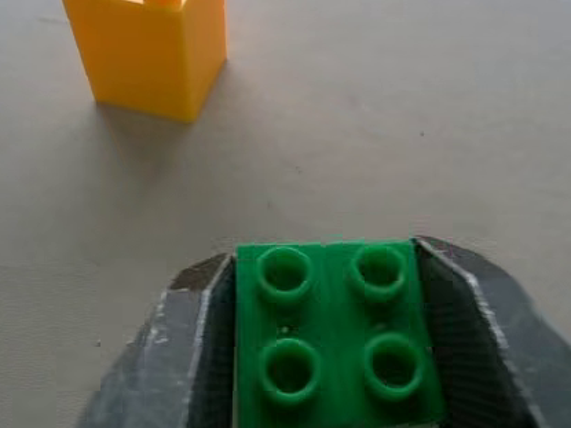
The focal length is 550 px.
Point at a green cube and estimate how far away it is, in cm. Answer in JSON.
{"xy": [336, 368], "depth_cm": 8.0}
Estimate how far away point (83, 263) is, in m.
0.133
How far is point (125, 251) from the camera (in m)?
0.136
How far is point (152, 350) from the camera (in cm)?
6.5
